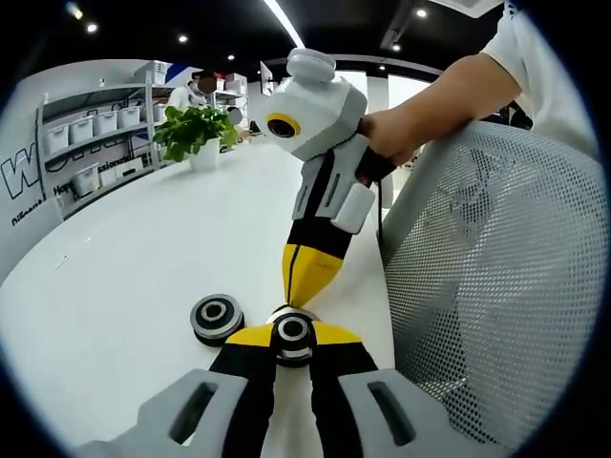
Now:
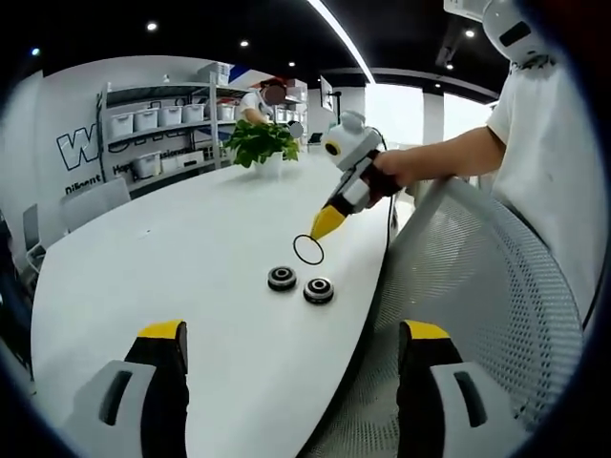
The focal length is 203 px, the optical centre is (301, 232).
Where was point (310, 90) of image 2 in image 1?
[250, 83]
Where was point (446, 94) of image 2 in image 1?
[391, 76]
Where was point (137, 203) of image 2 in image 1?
[65, 225]
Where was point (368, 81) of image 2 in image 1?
hidden
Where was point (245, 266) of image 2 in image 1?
[163, 301]
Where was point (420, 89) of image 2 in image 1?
[364, 72]
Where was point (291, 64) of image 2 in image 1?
[230, 57]
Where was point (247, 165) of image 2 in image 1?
[180, 159]
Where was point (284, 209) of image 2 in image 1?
[220, 202]
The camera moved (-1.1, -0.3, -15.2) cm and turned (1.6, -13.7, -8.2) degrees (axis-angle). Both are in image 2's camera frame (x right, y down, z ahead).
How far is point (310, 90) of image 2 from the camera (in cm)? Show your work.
Match in image 1: (250, 83)
Lens distortion: too large to triangulate
Depth by eye ≈ 498.7 cm
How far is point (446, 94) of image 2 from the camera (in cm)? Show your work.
Match in image 1: (391, 76)
Lens distortion: too large to triangulate
Depth by eye ≈ 333.0 cm
